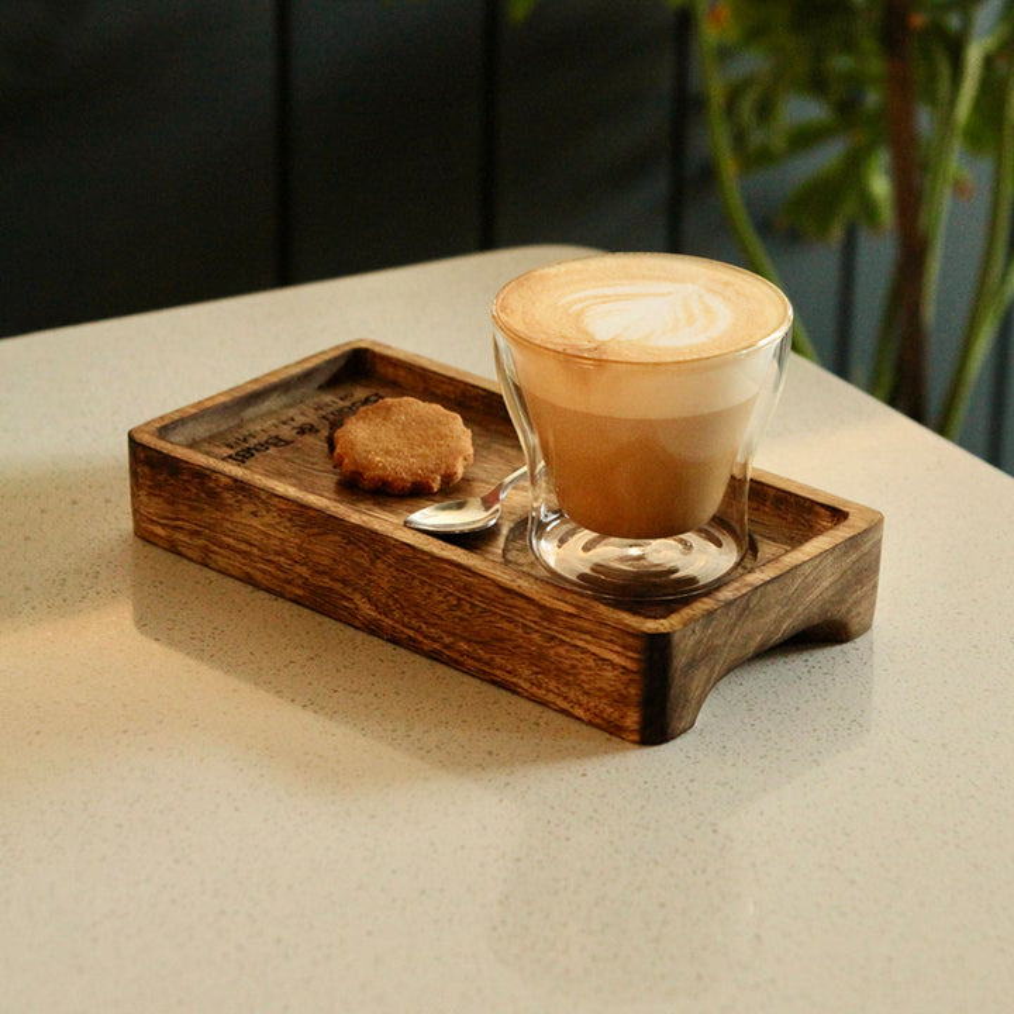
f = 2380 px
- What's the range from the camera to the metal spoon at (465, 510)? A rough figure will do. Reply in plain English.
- The estimated depth of the metal spoon at (465, 510) from the camera is 75 cm.
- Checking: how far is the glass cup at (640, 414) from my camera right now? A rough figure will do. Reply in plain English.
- In this image, the depth of the glass cup at (640, 414) is roughly 69 cm.
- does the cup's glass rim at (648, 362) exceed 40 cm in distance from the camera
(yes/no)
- yes
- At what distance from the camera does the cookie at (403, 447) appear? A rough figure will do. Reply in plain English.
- The cookie at (403, 447) is at a depth of 77 cm.
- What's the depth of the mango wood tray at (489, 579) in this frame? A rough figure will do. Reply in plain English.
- The distance between the lens and the mango wood tray at (489, 579) is 69 cm.
